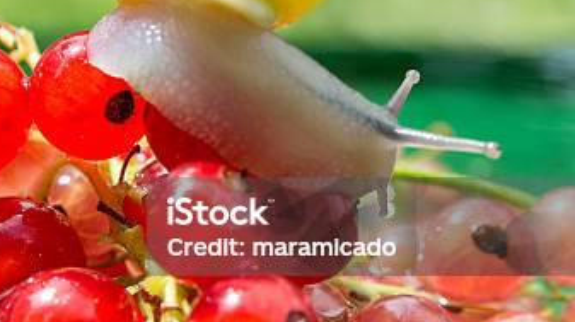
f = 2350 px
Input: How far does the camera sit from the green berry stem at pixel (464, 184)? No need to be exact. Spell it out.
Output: nineteen centimetres
